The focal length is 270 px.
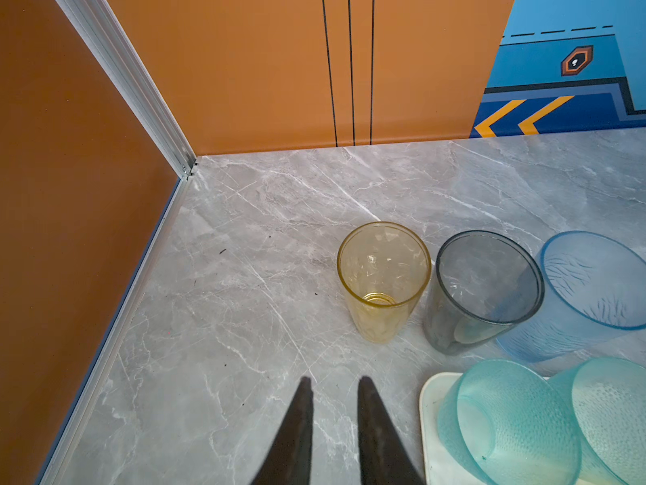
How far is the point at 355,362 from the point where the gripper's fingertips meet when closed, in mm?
255

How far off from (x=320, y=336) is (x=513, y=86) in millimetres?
522

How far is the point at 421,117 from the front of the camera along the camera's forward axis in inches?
20.63

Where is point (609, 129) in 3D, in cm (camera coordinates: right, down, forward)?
(57.3, -21.1, 51.2)

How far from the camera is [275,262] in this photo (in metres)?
0.425

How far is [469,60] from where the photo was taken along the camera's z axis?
440 millimetres

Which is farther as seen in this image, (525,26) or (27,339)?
(525,26)

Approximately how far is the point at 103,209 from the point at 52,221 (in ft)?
0.252

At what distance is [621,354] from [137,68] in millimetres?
789

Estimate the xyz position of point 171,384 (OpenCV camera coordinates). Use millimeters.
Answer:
(-187, 164, 350)

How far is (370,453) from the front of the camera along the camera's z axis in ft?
0.213

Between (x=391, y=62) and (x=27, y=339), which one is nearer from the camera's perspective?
(x=27, y=339)

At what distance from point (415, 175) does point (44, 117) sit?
54.3 cm

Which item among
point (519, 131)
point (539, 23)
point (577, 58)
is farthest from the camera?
point (519, 131)

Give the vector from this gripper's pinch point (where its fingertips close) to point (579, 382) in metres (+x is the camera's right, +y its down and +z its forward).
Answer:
(0.183, 0.046, 0.095)

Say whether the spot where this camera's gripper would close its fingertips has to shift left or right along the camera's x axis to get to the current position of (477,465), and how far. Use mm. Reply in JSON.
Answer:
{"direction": "right", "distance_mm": 96}

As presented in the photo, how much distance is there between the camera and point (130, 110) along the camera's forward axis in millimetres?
499

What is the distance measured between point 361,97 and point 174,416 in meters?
0.536

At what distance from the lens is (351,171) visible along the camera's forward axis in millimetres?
512

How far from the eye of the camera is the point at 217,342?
370 millimetres

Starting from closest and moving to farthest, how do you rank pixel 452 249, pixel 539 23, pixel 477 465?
pixel 477 465 → pixel 452 249 → pixel 539 23

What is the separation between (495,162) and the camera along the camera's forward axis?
0.477 m

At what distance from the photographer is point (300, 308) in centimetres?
38.0

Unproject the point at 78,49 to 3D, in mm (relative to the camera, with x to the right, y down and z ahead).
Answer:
(-356, -264, 409)

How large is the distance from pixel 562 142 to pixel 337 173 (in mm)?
425

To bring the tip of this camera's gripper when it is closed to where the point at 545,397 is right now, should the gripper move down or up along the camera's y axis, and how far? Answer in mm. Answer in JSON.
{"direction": "down", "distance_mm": 59}

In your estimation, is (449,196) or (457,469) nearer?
(457,469)
